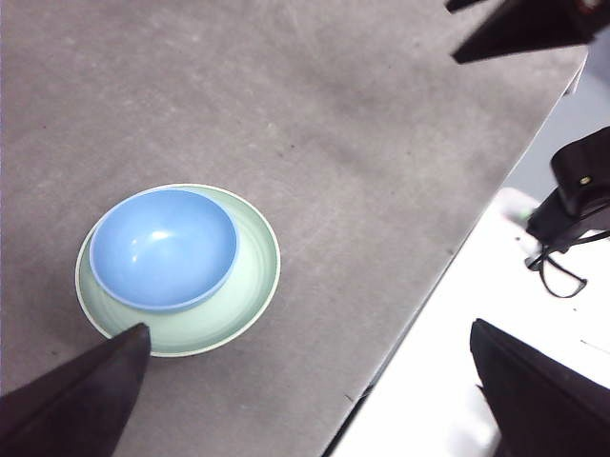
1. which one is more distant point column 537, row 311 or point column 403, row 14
Point column 403, row 14
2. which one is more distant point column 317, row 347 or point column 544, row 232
Point column 544, row 232
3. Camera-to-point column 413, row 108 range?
67.0 cm
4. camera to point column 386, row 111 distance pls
65.6 cm
